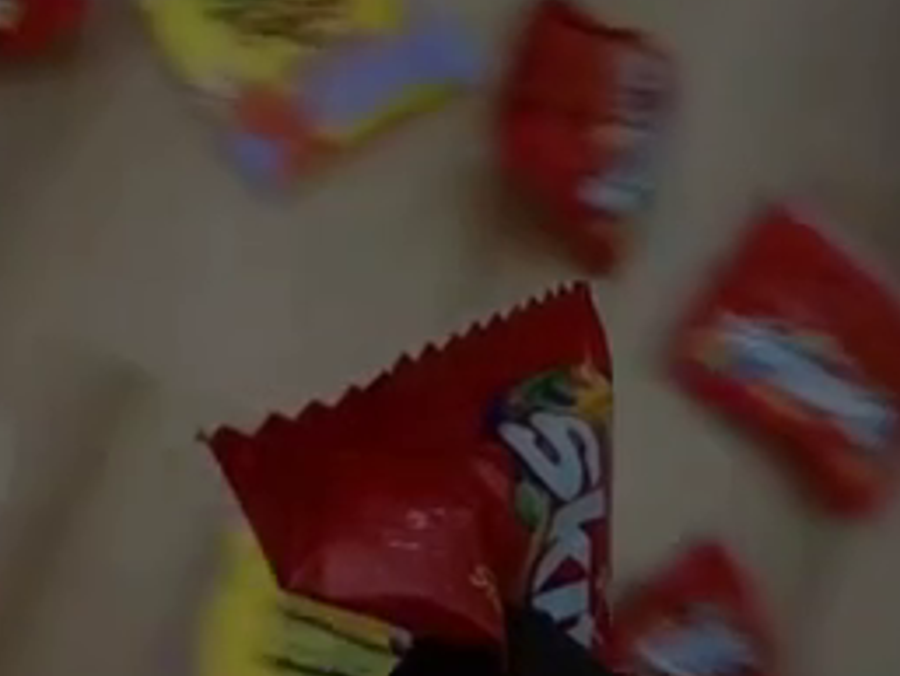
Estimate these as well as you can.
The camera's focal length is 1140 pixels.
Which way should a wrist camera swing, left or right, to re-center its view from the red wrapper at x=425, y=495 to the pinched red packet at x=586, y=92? right
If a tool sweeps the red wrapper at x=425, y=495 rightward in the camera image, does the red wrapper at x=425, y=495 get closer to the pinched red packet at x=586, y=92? yes
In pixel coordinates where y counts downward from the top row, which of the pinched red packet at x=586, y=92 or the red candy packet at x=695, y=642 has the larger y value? the red candy packet
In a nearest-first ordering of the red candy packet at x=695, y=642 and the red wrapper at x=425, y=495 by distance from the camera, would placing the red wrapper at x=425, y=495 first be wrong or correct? correct
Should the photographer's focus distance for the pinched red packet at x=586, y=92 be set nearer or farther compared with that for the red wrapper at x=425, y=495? farther
